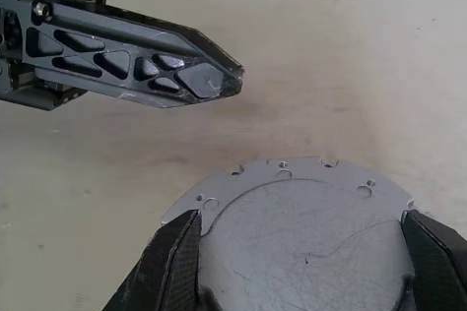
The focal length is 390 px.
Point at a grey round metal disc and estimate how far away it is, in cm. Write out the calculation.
Location: (305, 265)
Edges: (200, 266), (409, 261)
Span in pixels = √((409 - 200)² + (266 - 261)²) = 209 px
True span ≈ 5.2 cm
Depth = focal length · true span / span in pixels = 390 · 5.2 / 209 = 9.7 cm
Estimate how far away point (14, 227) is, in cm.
15.5
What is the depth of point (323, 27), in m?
0.260
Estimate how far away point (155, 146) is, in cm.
18.4
